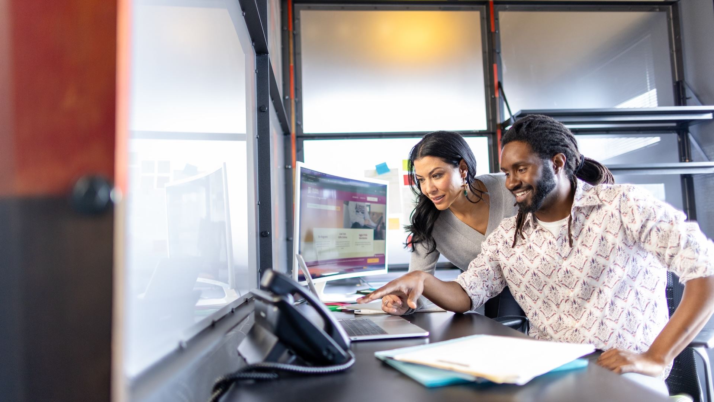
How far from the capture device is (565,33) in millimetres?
3420

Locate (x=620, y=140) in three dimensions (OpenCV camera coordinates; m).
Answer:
(1.89, -0.43, 3.31)

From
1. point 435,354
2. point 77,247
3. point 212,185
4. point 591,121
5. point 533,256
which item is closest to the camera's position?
point 77,247

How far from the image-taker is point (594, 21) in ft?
11.3

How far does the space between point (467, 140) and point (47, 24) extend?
3057 millimetres

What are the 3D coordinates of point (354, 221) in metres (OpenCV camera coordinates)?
(-0.01, 0.08, 1.82)

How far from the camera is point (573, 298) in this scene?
128cm

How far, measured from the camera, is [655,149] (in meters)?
3.33

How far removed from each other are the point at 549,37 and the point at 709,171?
4.62ft

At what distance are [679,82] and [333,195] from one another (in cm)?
310

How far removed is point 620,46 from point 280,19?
2512 mm

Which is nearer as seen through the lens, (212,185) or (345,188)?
(212,185)

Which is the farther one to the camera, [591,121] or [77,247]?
[591,121]

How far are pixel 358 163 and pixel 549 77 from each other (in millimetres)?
1550

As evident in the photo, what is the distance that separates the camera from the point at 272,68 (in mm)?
1843

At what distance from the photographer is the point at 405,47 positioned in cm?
332

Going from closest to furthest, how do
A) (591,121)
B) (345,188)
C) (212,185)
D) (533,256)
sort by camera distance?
1. (212,185)
2. (533,256)
3. (345,188)
4. (591,121)

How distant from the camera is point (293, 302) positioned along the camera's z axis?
68cm

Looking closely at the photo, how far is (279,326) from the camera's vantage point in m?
0.61

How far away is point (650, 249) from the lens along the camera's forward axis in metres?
1.14

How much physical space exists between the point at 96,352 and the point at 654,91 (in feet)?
13.1

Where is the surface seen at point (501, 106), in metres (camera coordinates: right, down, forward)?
(1.04, -0.68, 3.31)
